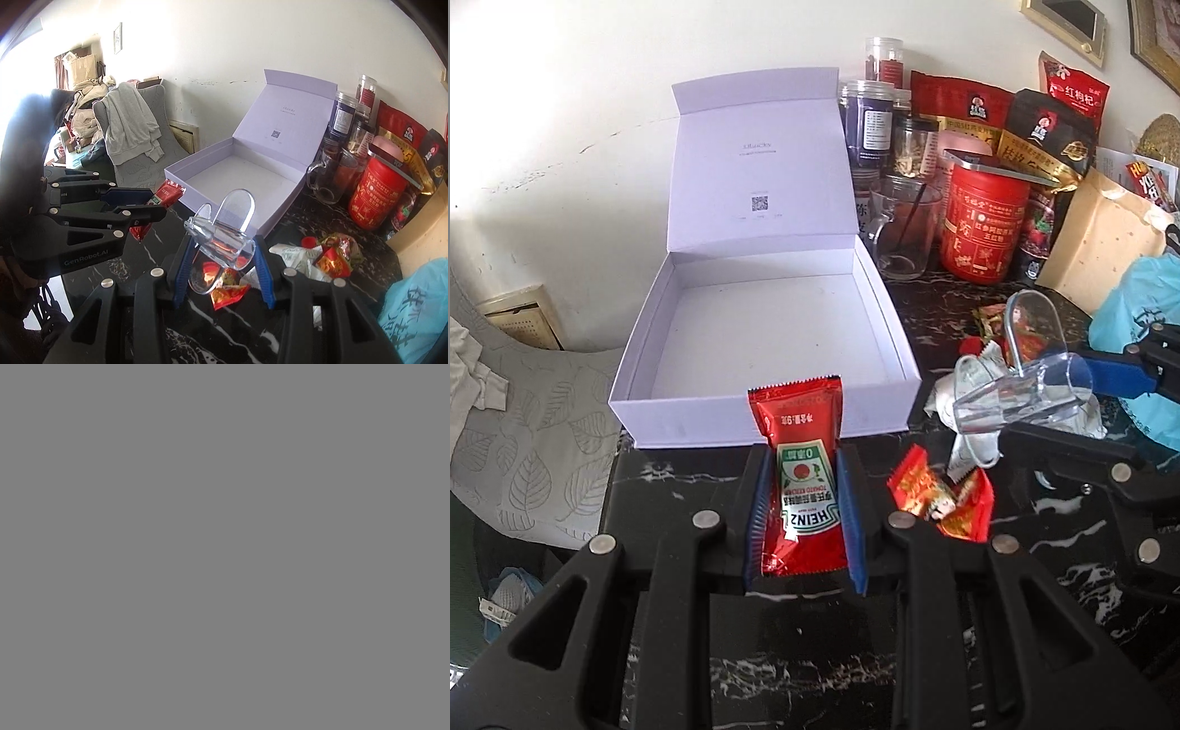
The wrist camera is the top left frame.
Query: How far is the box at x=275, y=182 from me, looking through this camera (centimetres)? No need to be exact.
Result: 39 cm
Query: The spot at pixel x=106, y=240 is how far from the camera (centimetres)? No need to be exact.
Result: 9 cm
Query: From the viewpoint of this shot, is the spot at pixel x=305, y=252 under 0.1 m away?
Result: no
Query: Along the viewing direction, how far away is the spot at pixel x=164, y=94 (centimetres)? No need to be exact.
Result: 85 cm
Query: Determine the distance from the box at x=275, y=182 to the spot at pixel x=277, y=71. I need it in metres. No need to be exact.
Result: 0.33 m
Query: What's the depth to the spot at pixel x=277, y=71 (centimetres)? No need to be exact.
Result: 39 cm
